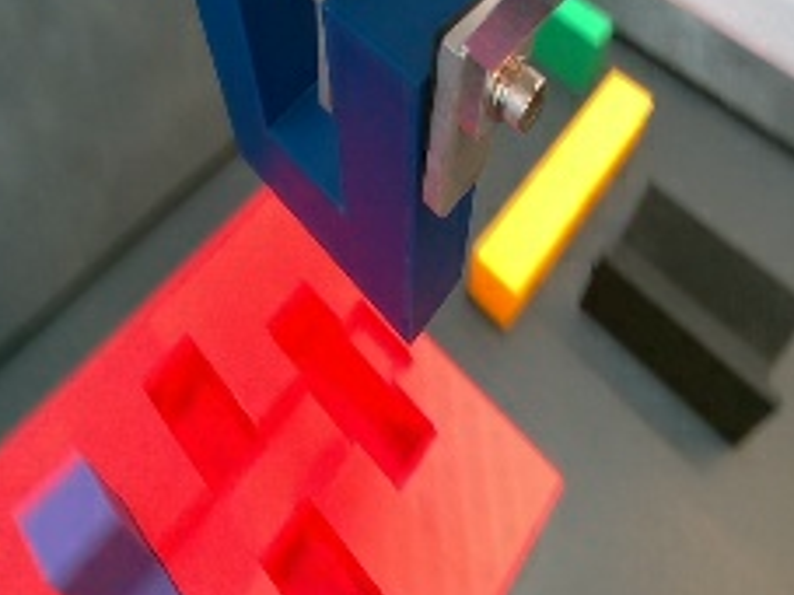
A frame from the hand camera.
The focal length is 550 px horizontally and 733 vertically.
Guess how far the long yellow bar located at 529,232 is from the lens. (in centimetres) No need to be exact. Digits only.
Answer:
39
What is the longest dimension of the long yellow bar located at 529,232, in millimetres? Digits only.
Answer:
203
